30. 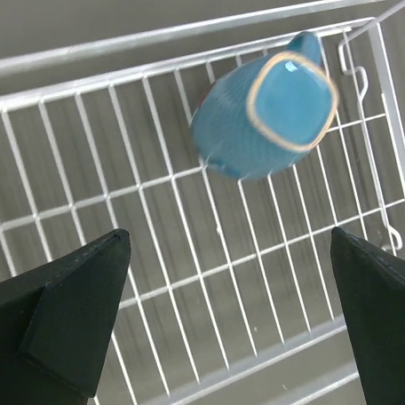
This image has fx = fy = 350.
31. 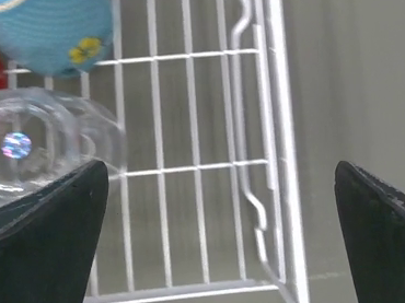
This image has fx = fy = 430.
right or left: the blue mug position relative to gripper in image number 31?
left
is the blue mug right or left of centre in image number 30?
right
